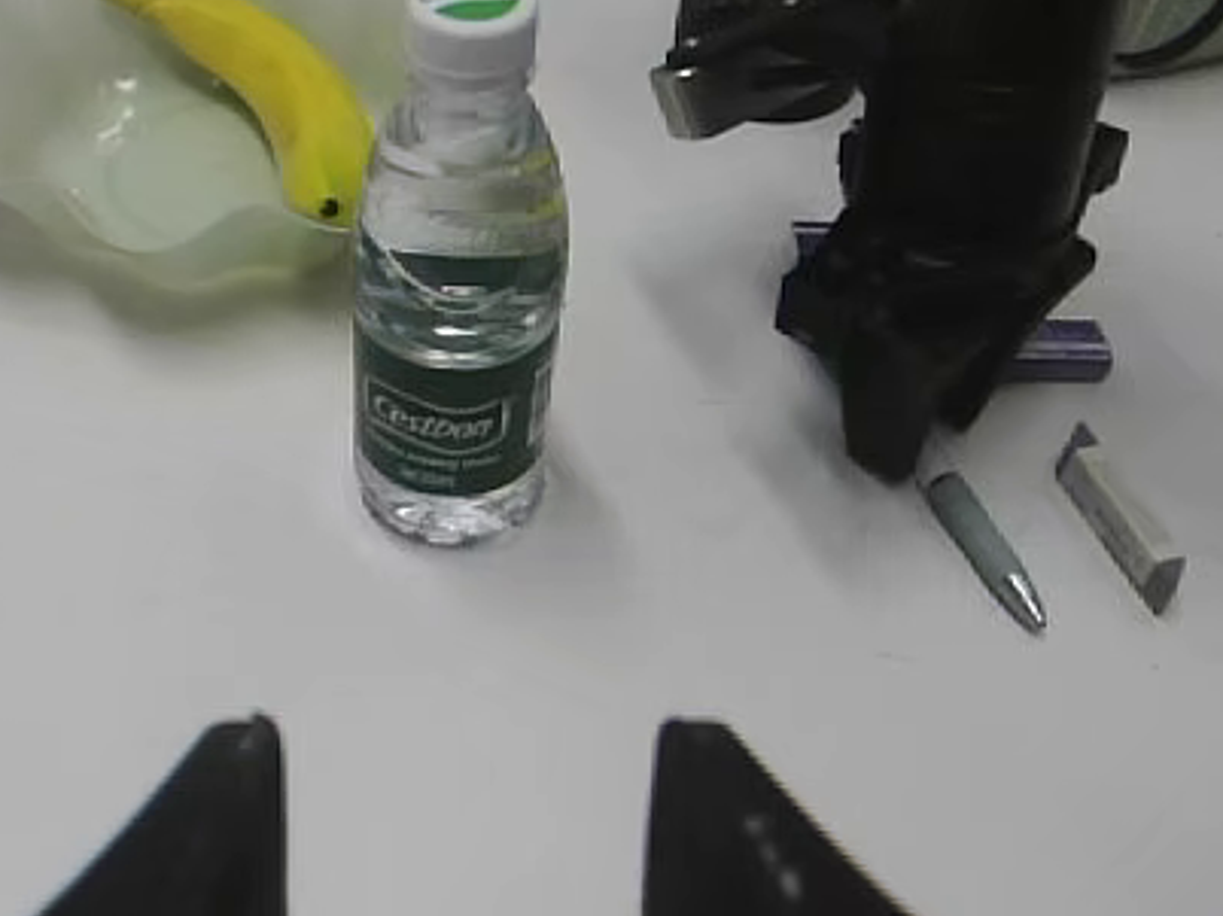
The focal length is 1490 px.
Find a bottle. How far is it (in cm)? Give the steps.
Location: (460, 254)
Endpoints: (357, 248), (563, 264)
Apparent span = √((563 - 357)² + (264 - 248)²) = 207 px
Actual span ≈ 5.4 cm
Depth = focal length × actual span / apparent span = 1490 × 5.4 / 207 = 38.9 cm
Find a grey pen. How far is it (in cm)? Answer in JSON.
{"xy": [999, 570], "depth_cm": 44.5}
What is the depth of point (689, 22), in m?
0.602
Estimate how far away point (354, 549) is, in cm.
45.0
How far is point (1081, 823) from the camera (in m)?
0.395
